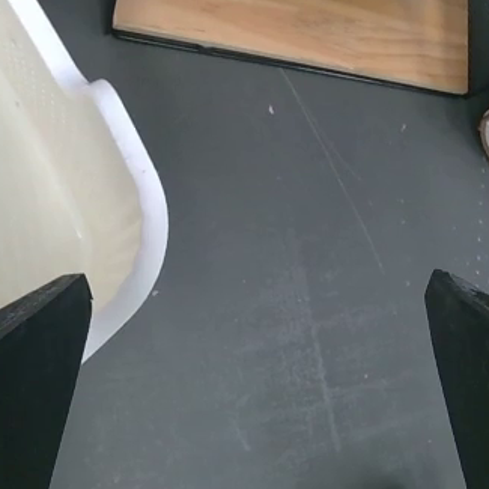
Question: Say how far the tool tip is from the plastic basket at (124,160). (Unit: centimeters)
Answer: It measures 8.8 cm.

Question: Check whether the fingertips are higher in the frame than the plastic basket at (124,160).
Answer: No.

